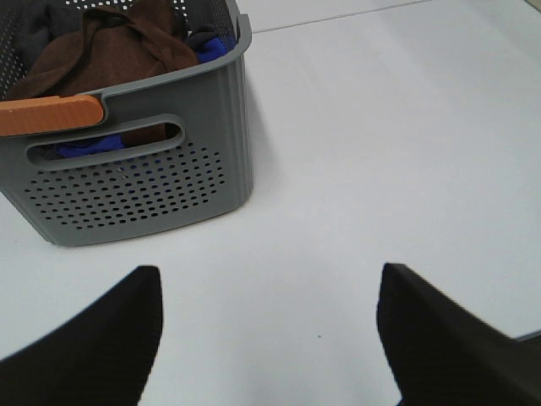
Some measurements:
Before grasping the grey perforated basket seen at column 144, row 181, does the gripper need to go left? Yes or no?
yes

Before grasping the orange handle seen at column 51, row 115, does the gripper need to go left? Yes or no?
yes

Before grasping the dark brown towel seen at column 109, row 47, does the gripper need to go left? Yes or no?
yes

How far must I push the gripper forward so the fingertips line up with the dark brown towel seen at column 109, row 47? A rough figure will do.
40 centimetres

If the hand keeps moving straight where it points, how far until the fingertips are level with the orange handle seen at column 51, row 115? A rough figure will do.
19 centimetres

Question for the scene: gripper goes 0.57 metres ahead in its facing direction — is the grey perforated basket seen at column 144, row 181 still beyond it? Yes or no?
no

